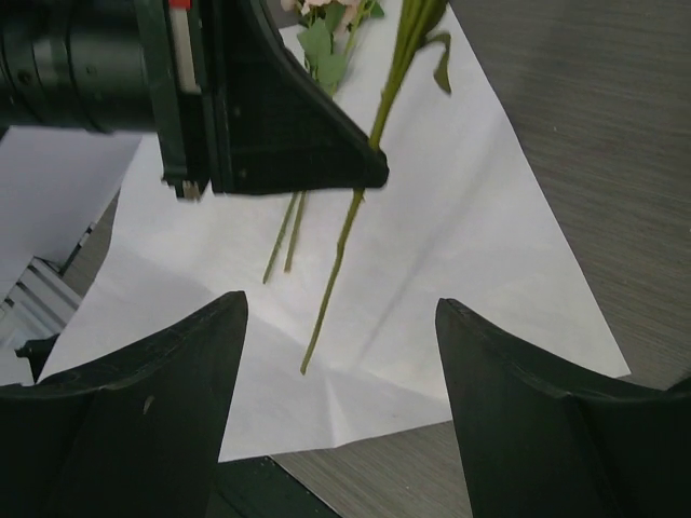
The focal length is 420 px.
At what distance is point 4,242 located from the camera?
0.60m

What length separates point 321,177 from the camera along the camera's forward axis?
0.21 m

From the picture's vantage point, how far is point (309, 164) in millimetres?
206

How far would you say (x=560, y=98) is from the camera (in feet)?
1.43

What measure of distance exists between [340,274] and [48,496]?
1.331 ft

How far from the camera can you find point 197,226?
55.2 cm

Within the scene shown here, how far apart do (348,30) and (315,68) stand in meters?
0.08

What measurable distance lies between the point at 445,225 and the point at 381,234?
6.8 centimetres

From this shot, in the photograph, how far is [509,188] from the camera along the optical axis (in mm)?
426

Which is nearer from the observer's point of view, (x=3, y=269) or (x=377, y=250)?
(x=377, y=250)

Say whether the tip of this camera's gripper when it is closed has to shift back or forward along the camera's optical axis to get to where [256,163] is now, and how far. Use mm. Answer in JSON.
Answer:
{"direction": "forward", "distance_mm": 49}

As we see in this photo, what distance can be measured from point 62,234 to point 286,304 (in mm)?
434

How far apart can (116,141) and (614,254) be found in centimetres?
68.9

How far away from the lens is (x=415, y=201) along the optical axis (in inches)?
17.97

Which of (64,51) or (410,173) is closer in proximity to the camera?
(64,51)

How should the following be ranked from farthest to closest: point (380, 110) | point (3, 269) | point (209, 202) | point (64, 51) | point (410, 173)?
1. point (3, 269)
2. point (209, 202)
3. point (410, 173)
4. point (380, 110)
5. point (64, 51)

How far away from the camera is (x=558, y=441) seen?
65mm

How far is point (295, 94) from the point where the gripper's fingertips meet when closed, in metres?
0.10

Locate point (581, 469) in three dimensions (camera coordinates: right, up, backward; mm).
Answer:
(34, -31, -61)

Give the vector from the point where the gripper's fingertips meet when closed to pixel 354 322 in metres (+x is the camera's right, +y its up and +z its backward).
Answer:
(0.011, -0.048, -0.290)

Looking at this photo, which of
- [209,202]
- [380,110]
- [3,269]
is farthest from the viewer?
[3,269]

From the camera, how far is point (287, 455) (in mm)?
424

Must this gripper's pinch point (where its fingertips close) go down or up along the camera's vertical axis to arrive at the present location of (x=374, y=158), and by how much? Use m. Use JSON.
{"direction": "up", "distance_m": 0.069}

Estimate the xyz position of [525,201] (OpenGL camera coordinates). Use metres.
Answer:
(0.176, 0.057, -0.417)

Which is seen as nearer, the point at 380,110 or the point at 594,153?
the point at 380,110

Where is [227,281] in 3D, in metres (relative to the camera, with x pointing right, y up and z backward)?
(-0.144, -0.027, -0.509)

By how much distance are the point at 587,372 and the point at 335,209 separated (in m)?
0.41
